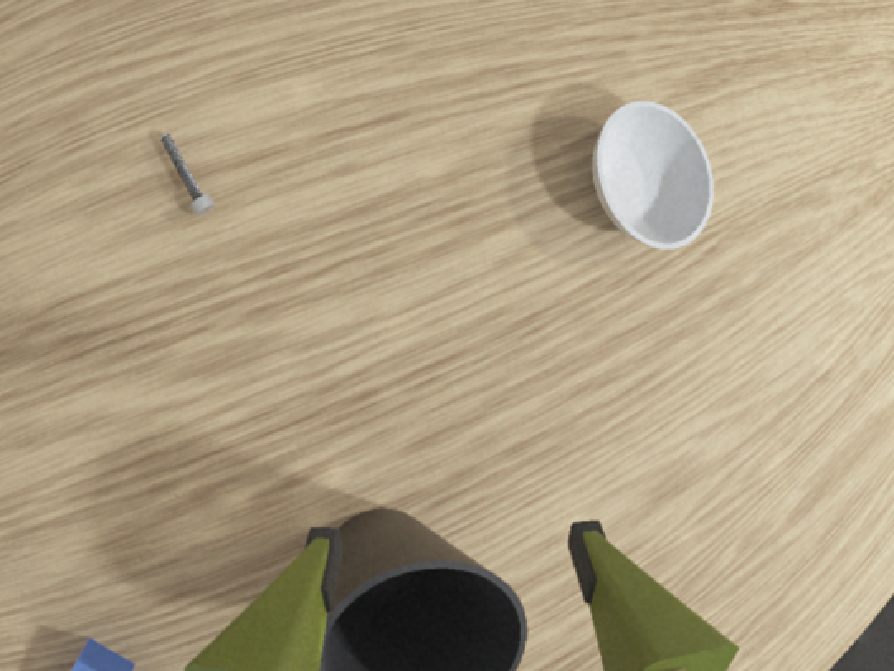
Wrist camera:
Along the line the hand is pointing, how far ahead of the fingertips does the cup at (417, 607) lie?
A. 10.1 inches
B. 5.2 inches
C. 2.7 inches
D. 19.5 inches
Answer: C.
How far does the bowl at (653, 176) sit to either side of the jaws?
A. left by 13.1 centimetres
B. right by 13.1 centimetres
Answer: B.
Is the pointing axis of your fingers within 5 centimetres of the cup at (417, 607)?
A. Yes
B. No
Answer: B.
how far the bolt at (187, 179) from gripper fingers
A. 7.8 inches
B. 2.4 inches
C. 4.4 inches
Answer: A.
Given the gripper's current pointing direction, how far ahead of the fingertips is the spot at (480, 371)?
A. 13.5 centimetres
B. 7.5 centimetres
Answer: A.
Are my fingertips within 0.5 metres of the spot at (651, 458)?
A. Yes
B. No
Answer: A.
